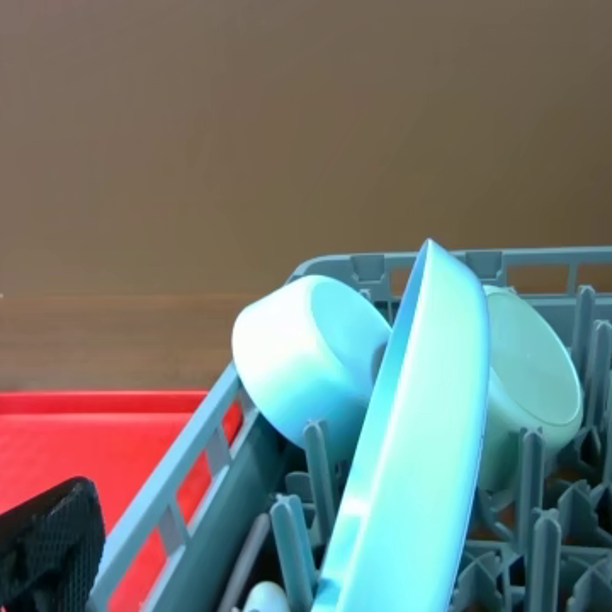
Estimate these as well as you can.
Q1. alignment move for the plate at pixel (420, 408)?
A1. right 0.5 in and up 0.1 in

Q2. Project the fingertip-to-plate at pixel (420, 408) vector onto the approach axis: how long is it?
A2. 0.9 in

